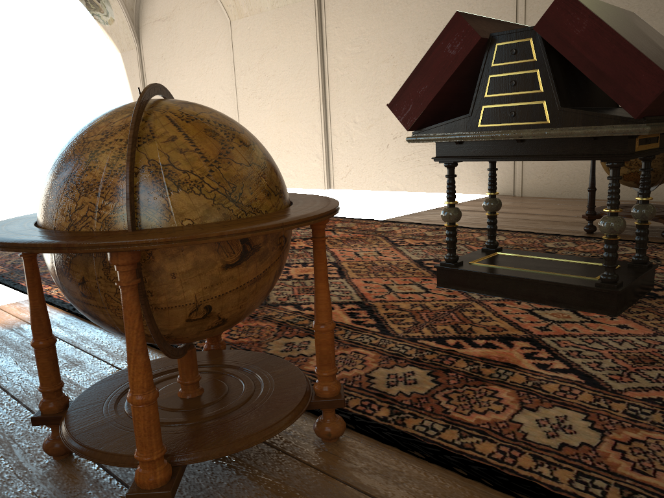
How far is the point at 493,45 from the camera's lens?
3.69m

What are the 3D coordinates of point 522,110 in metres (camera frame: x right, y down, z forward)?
(1.21, -0.95, 3.64)

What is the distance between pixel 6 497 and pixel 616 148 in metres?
3.52

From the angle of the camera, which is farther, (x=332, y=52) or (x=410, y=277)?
(x=332, y=52)

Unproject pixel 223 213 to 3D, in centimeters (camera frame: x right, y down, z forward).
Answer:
(-34, -15, 181)

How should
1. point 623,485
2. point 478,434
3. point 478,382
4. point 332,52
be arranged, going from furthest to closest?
point 332,52 > point 478,382 > point 478,434 > point 623,485

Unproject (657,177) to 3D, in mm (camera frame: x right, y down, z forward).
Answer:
(3406, -871, 6022)

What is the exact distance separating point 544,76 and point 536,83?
0.20ft

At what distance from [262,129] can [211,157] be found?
1313 centimetres

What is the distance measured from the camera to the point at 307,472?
215cm

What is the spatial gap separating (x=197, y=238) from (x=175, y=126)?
1.53 feet

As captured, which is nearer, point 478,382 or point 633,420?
point 633,420

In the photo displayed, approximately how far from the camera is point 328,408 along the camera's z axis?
2304 millimetres

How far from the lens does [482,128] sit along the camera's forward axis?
12.6 ft

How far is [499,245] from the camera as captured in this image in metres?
5.95

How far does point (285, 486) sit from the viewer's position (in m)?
2.07

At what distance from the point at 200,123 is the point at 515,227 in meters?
5.86

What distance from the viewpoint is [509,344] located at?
127 inches

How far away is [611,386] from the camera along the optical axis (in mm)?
2650

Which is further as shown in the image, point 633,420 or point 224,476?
point 633,420

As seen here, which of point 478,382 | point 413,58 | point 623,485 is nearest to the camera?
point 623,485

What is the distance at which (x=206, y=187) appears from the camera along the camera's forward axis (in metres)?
1.79

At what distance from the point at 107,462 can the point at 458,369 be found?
174 cm
